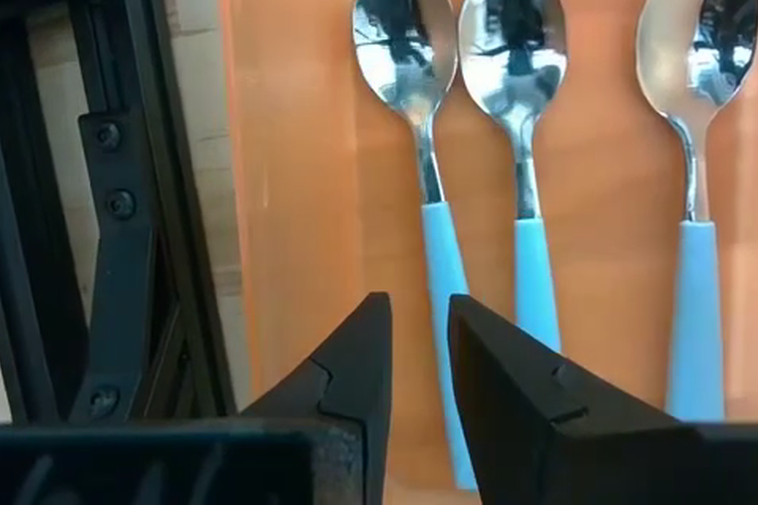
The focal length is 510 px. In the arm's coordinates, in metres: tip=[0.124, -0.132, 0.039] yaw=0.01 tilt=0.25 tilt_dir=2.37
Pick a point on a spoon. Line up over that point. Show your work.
Spoon: pixel (697, 32)
Where the gripper would land: (434, 265)
Error right in the picture ≈ 0.067 m
Error up in the picture ≈ 0.063 m
Picture right, in the arm's axes = (cos(yaw), sin(yaw)) = (cos(0.01), sin(0.01)) = (1.000, 0.010)
Picture up, in the arm's axes = (-sin(yaw), cos(yaw)) = (-0.010, 1.000)
Move = error right × picture right + error up × picture up = 0.067 × (1.000, 0.010) + 0.063 × (-0.010, 1.000) = (0.066, 0.064) m
Goal = tip + move = (0.124, -0.132) + (0.066, 0.064) = (0.190, -0.068) m
Length of the move = √(0.066² + 0.064²) = 0.092 m
Lined up to begin with (within 0.02 m)? 0.092 ≥ 0.02, so no
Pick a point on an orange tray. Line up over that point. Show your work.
Orange tray: pixel (322, 143)
Where the gripper would land: (434, 265)
Error right in the picture ≈ -0.035 m
Error up in the picture ≈ 0.034 m
Picture right, in the arm's axes = (cos(yaw), sin(yaw)) = (cos(0.01), sin(0.01)) = (1.000, 0.010)
Picture up, in the arm's axes = (-sin(yaw), cos(yaw)) = (-0.010, 1.000)
Move = error right × picture right + error up × picture up = -0.035 × (1.000, 0.010) + 0.034 × (-0.010, 1.000) = (-0.035, 0.034) m
Goal = tip + move = (0.124, -0.132) + (-0.035, 0.034) = (0.089, -0.098) m
Length of the move = √((-0.035)² + 0.034²) = 0.049 m
Lined up to begin with (within 0.02 m)? 0.049 ≥ 0.02, so no
